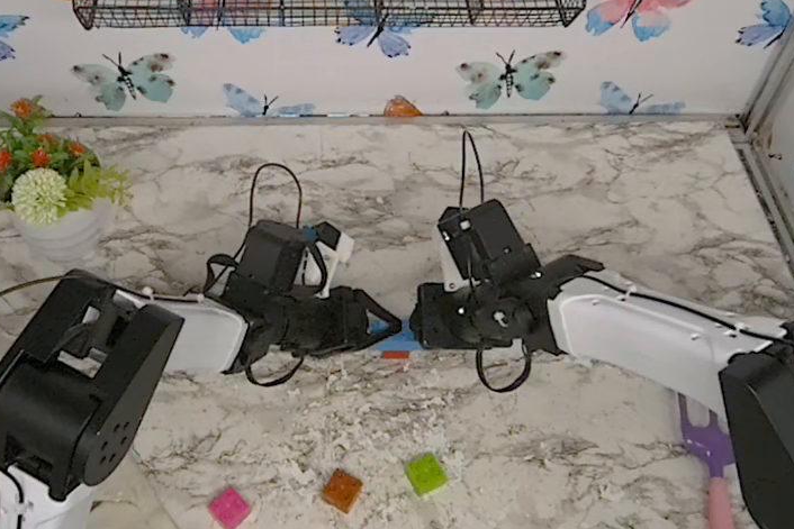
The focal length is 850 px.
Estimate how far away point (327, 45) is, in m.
1.177
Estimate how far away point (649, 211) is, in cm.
113.7
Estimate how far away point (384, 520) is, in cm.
87.6
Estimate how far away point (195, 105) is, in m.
1.253
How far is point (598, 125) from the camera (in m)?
1.239
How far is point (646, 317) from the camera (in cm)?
60.5
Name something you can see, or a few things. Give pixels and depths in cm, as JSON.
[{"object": "orange lego brick", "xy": [341, 490], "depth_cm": 87.5}, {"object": "pink lego brick", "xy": [229, 509], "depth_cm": 86.3}, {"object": "flower plant white pot", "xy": [55, 188], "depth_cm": 93.9}, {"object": "green lego brick", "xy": [426, 475], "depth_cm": 89.1}]
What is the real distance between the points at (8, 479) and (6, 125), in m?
0.527
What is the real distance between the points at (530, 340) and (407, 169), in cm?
50.3
